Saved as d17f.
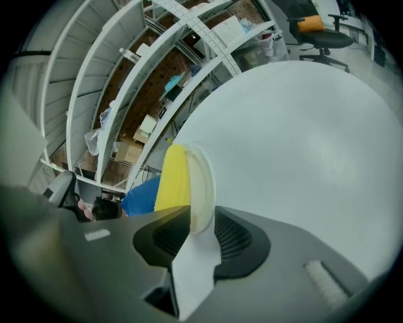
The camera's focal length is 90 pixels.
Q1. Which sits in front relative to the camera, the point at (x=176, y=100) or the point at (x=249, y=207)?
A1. The point at (x=249, y=207) is closer to the camera.

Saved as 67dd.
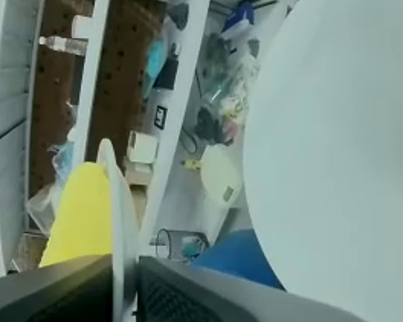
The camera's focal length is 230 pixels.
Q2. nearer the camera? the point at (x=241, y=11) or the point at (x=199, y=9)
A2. The point at (x=199, y=9).

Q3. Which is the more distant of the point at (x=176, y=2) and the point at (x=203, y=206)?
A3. The point at (x=203, y=206) is farther.

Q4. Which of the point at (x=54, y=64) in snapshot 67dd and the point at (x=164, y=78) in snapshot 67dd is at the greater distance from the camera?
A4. The point at (x=54, y=64) in snapshot 67dd.

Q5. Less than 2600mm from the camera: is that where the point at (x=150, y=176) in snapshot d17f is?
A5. Yes.

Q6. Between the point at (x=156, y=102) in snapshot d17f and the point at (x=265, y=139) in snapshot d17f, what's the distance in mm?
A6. Looks like 1438mm.

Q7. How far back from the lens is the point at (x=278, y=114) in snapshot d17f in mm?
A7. Close to 102mm.

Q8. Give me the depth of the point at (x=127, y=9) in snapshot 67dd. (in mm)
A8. 1248mm from the camera.

